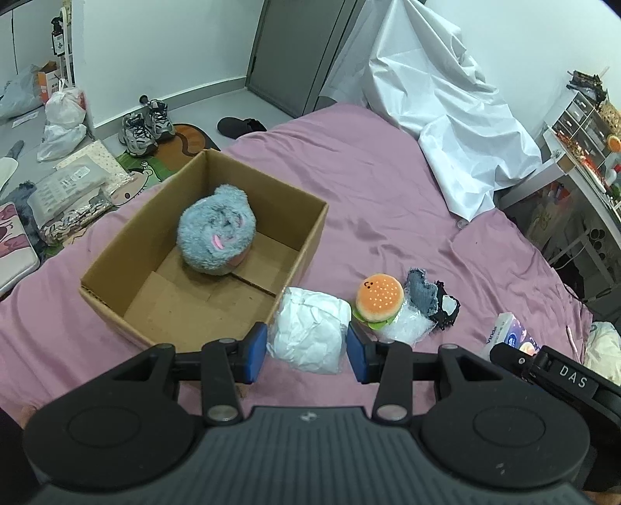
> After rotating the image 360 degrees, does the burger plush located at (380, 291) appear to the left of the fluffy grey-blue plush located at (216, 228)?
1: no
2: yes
1
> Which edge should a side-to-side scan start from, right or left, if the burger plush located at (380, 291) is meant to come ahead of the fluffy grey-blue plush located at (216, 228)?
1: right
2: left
1
